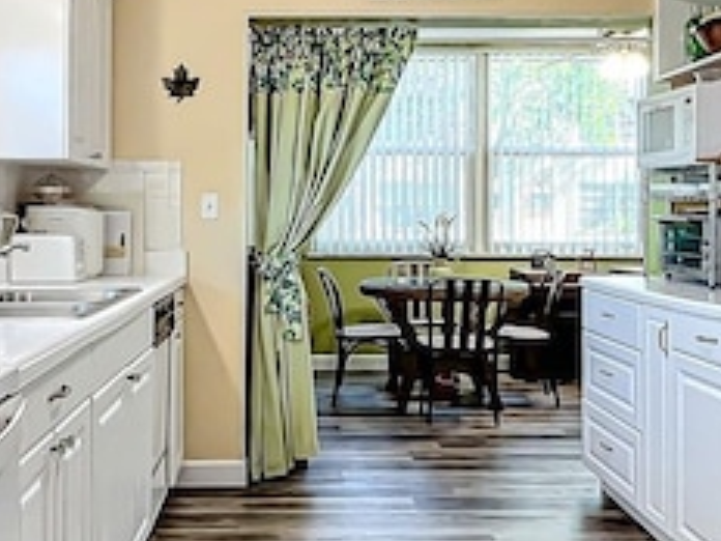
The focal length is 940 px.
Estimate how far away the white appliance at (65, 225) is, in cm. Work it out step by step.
Endpoints: (23, 231), (105, 231)
Physical size ≈ 31.3 cm
Size in the image = 105 - 23 = 82 px
Depth = focal length · physical size / size in the image = 940 · 31.3 / 82 = 358.8 cm
